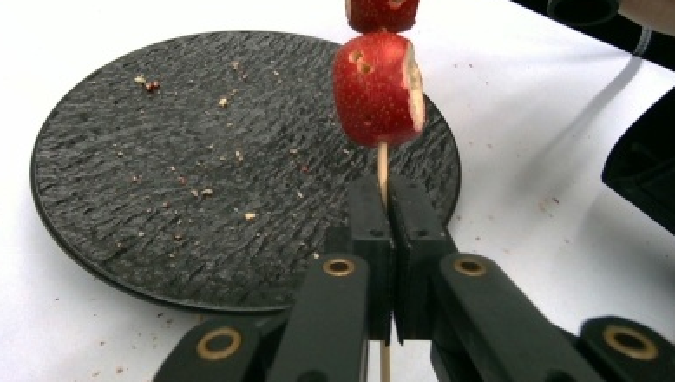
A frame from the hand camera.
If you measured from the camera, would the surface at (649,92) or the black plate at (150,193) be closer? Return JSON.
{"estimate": "black plate at (150,193)"}
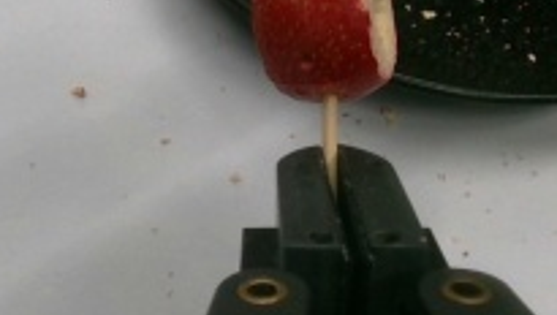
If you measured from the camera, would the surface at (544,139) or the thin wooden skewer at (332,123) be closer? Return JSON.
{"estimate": "thin wooden skewer at (332,123)"}
